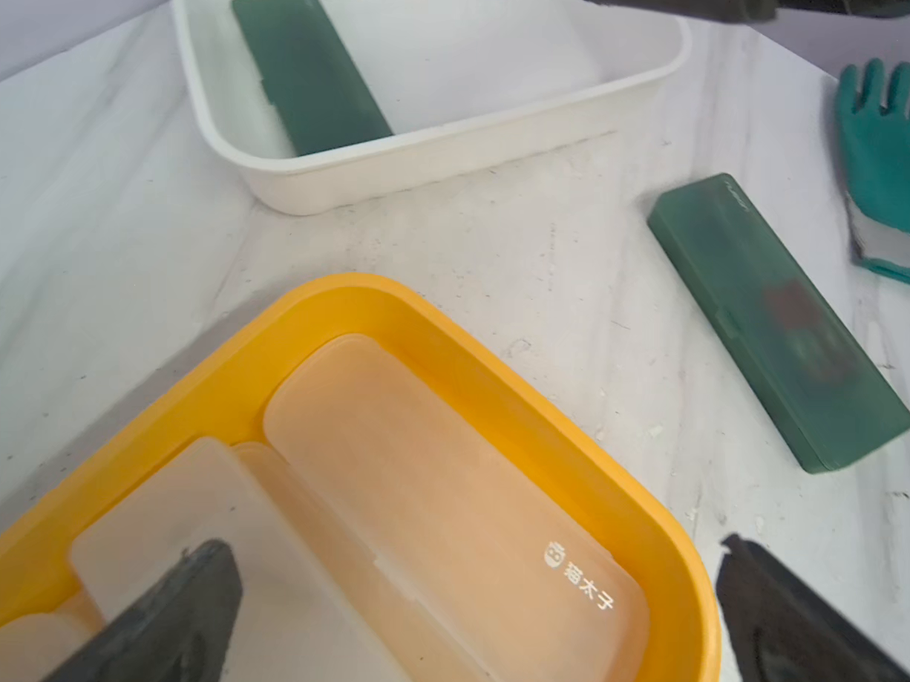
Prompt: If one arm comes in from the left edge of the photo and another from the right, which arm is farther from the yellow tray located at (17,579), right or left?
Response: right

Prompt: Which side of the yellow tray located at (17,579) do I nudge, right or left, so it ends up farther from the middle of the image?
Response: right

